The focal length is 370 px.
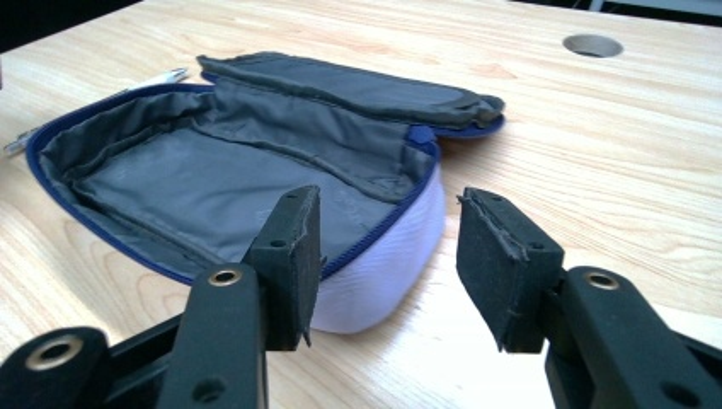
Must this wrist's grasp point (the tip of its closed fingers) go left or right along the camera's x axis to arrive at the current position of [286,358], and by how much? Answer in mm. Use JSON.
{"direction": "left", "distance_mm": 40}

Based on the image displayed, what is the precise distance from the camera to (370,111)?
207 mm

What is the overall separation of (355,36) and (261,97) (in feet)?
0.597

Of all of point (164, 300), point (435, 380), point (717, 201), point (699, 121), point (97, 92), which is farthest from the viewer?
point (97, 92)

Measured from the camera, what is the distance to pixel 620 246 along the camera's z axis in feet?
0.606

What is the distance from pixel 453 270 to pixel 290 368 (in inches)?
3.47

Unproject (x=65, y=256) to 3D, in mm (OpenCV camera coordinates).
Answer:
(-162, 28, 203)

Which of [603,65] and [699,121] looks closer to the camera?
[699,121]

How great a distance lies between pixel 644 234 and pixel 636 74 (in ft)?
0.595

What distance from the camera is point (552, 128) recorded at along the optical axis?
0.835 ft

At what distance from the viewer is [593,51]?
1.077 feet

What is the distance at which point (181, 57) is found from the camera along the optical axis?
37.0cm

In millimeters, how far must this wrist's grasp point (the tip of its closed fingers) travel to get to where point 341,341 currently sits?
72

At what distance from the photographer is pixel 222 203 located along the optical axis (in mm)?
209

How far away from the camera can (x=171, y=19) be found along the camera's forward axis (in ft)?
1.462

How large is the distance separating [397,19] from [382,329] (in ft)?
1.160

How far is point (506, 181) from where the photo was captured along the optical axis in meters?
0.222

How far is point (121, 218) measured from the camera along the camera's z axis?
0.199 metres

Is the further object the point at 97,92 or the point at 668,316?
the point at 97,92

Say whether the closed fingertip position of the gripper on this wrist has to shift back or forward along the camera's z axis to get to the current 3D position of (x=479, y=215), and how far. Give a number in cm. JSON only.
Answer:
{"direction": "back", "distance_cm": 2.2}

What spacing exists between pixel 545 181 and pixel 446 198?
61 millimetres

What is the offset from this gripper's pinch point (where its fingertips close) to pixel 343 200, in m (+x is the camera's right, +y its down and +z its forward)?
(-0.018, -0.011, 0.095)

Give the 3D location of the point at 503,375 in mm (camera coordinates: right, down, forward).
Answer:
(57, 68, 146)

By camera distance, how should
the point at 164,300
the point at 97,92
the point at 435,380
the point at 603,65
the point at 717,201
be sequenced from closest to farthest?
the point at 435,380
the point at 164,300
the point at 717,201
the point at 603,65
the point at 97,92

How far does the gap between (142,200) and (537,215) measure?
0.223m

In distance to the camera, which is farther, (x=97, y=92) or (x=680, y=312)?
(x=97, y=92)

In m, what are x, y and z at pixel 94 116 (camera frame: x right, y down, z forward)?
(-0.158, -0.053, 0.219)
